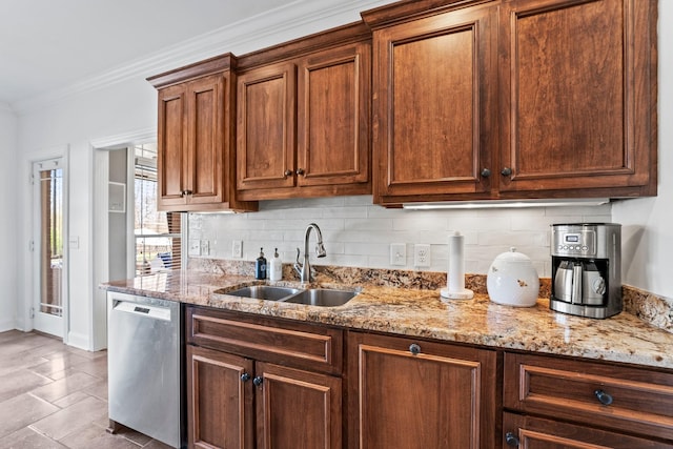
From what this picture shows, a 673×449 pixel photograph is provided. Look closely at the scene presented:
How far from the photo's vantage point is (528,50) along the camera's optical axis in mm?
1307

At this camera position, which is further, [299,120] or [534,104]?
[299,120]

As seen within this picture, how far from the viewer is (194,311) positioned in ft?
5.42

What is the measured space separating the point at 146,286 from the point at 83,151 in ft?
7.80

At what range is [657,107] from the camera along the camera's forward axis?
3.75 ft

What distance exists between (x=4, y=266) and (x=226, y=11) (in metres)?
4.17

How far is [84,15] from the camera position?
222cm

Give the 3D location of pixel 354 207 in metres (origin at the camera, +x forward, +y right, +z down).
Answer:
(2.04, 0.12, -0.11)

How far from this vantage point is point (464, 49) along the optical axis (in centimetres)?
141

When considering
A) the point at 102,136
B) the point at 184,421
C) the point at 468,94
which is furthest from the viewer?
the point at 102,136

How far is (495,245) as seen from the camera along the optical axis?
1.69m

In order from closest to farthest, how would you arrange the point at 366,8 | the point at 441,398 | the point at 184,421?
the point at 441,398 → the point at 184,421 → the point at 366,8

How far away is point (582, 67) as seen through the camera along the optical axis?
1.23 m

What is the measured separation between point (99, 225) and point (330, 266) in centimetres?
271

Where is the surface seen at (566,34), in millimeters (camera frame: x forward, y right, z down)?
(1255, 921, -763)

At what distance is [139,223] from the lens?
377 cm

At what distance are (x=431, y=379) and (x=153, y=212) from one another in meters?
3.98

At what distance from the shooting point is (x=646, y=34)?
3.77ft

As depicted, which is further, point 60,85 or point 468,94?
point 60,85

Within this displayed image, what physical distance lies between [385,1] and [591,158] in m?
1.51

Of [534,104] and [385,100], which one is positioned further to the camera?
[385,100]

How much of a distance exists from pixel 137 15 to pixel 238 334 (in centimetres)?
233

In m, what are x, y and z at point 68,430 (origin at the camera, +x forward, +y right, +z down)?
(2.00, -1.71, 1.32)
